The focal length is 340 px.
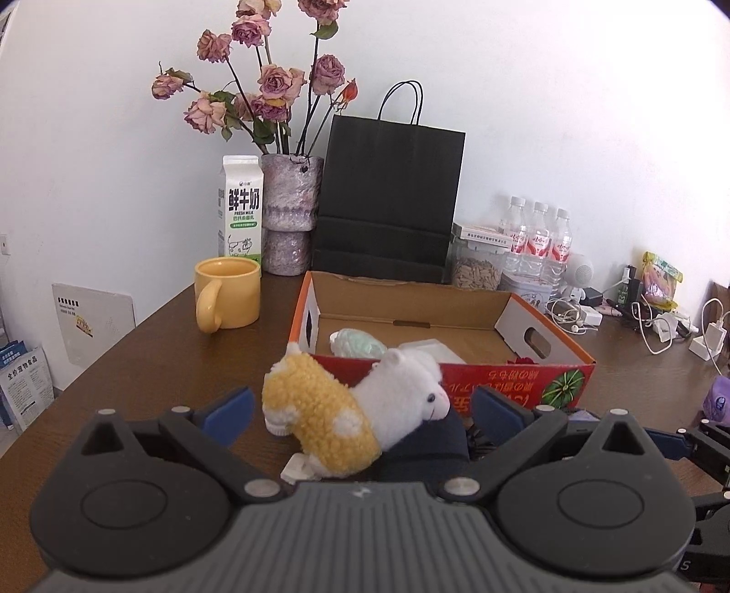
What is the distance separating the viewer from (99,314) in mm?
851

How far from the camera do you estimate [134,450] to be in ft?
0.209

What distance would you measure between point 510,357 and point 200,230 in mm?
729

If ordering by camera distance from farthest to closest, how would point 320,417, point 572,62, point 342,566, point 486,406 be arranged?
1. point 572,62
2. point 320,417
3. point 486,406
4. point 342,566

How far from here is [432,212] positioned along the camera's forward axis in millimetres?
614

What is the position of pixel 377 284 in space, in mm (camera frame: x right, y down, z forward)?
(20, -30, 500)

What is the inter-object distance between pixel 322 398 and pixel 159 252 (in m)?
0.775

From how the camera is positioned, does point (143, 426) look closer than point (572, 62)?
Yes

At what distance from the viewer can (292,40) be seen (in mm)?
585

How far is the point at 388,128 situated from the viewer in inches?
22.67

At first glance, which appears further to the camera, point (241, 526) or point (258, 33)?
point (258, 33)

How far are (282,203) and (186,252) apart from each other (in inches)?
13.60

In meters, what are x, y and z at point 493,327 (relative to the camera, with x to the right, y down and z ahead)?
(0.218, 0.037, 0.542)

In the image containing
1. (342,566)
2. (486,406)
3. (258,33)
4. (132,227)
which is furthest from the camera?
(132,227)

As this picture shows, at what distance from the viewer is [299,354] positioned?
254 mm

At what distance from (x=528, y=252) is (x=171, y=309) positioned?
71.5cm

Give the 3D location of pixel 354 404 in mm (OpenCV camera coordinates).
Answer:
(-6, 70, 232)

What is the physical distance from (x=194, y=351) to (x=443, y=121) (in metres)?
0.652

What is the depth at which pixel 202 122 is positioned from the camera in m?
0.457

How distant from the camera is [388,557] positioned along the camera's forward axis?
42 millimetres

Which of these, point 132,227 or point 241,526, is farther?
point 132,227

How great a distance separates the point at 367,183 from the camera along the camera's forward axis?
0.608m

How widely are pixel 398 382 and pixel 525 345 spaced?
30.2 centimetres
